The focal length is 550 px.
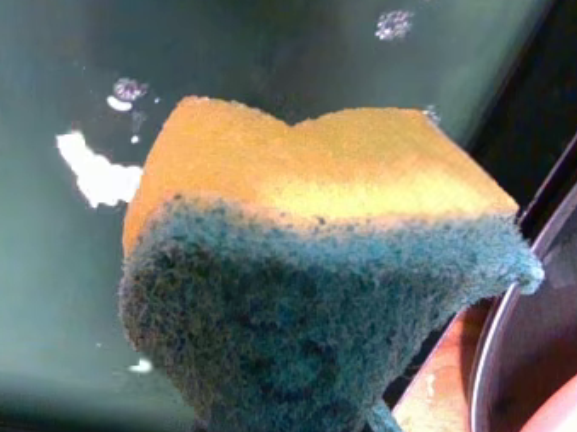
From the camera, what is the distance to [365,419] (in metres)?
0.07

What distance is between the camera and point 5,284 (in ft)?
0.63

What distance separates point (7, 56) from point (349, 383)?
141 mm

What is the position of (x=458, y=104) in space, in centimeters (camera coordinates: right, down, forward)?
(5.7, -3.8, 18.6)

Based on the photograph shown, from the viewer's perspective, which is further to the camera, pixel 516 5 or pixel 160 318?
pixel 516 5

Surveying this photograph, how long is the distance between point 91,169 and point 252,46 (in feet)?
0.21

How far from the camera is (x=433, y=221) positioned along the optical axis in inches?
2.66

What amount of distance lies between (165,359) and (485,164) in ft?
0.49

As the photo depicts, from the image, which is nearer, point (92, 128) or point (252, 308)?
point (252, 308)

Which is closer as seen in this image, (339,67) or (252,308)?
(252,308)

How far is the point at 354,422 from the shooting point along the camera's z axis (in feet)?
0.23

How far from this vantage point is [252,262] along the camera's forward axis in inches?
2.37

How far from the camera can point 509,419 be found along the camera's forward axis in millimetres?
265

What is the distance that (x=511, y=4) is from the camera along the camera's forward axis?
6.77 inches

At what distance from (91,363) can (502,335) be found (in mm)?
171

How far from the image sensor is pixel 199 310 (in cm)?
6.3

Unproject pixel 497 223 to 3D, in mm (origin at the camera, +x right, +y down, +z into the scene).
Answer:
(27, 1, 71)

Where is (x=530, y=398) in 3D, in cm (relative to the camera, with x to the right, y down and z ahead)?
(11.6, 8.8, 26.6)

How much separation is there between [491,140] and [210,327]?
0.15 metres

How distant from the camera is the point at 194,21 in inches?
6.29

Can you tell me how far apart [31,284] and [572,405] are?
9.40 inches
